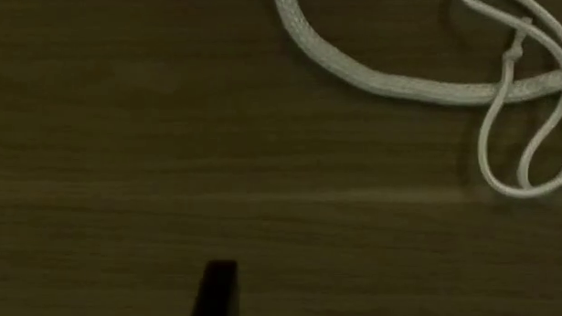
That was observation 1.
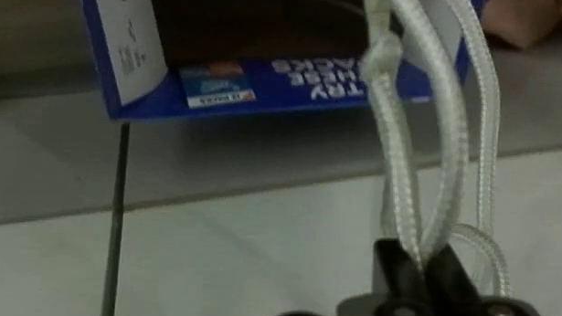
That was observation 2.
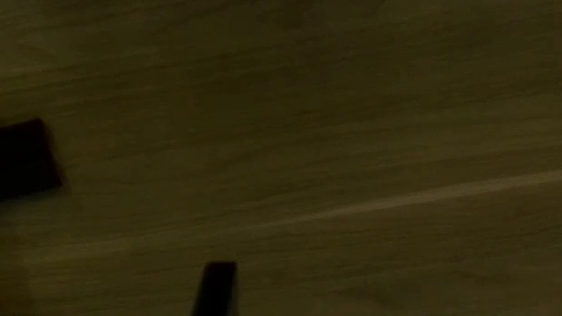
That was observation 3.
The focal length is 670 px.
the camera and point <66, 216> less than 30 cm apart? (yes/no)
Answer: no
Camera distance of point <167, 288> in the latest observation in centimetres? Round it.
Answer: roughly 64 cm
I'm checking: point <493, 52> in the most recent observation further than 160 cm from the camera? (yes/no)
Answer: no
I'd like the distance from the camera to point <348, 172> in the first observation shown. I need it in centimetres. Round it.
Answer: roughly 44 cm
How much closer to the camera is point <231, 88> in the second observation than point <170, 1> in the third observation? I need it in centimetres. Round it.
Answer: 15 cm
